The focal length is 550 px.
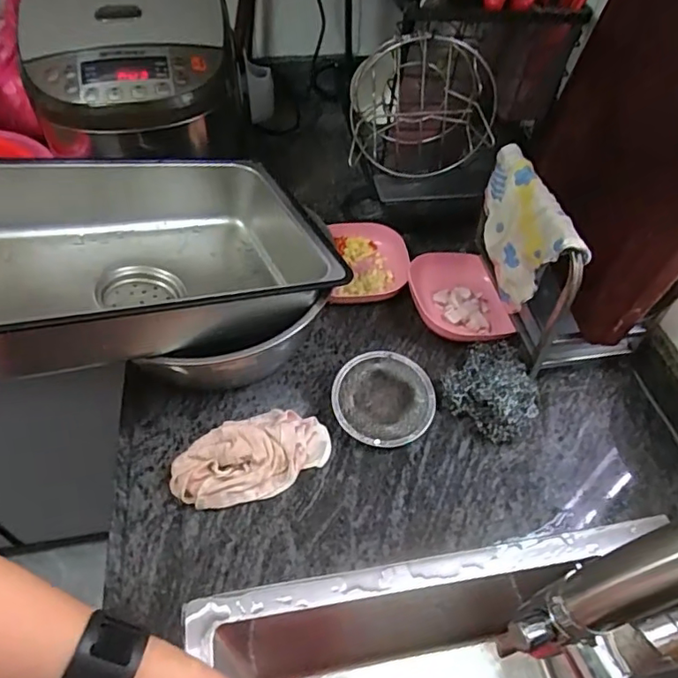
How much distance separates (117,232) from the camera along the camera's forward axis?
62.5 cm

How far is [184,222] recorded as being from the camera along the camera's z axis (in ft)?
2.166

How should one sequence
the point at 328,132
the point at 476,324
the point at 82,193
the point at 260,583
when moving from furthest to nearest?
the point at 328,132 > the point at 476,324 > the point at 82,193 > the point at 260,583

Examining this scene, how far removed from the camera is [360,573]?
0.487 metres

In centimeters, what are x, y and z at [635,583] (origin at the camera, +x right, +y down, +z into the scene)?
(10.7, 8.9, 19.7)

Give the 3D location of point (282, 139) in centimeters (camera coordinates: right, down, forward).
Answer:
(-10.3, -36.0, 98.5)

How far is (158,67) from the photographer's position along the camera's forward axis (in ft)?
2.119

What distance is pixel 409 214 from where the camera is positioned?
0.823m

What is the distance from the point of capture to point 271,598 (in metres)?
0.471

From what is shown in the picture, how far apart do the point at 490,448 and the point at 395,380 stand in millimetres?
124

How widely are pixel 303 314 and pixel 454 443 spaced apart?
209 millimetres

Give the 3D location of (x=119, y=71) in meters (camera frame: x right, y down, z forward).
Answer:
(-0.263, -0.322, 0.655)

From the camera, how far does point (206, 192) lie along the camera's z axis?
657 mm

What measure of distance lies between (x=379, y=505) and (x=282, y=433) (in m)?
0.118

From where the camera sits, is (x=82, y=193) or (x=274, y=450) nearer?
(x=274, y=450)

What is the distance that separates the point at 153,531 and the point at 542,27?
0.637 m

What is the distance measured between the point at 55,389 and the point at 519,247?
78.9 cm

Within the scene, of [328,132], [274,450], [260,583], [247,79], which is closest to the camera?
[260,583]

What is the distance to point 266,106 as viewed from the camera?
2.711 ft

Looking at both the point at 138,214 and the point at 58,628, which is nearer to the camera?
the point at 58,628

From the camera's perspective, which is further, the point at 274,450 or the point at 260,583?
the point at 274,450

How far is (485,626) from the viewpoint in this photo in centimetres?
59.6

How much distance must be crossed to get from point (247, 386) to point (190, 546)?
7.08 inches
